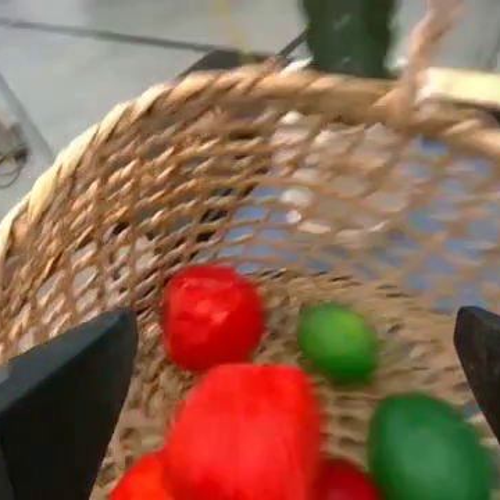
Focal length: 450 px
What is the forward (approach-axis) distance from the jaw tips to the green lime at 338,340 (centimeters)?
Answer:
Estimated 17.2 centimeters.
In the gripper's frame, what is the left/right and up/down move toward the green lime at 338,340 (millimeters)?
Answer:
Move 45 millimeters right and 104 millimeters down.
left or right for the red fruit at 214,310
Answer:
That's left.
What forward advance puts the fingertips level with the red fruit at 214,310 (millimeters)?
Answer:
Roughly 164 millimeters ahead of the tips.
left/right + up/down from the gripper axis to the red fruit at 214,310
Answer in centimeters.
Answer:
Move 3.8 centimeters left and 7.7 centimeters down.
